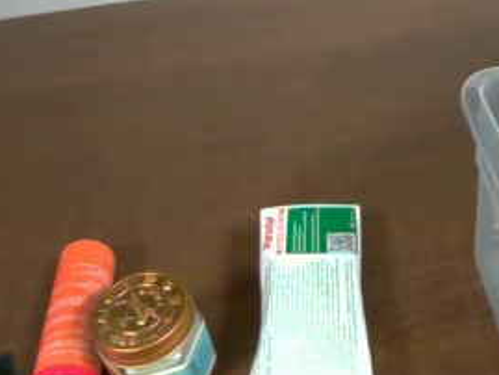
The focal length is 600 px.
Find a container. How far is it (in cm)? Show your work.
Pixel: (154, 344)
Endpoints: (106, 367), (200, 320)
Size in the image = sqrt((200 - 106)^2 + (367 - 320)^2) = 105 px
True size ≈ 4.0 cm
Distance from the camera = focal length * true size / size in the image = 600 * 4.0 / 105 = 22.9 cm
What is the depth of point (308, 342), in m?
0.243
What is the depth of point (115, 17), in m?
0.566
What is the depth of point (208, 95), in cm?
44.6
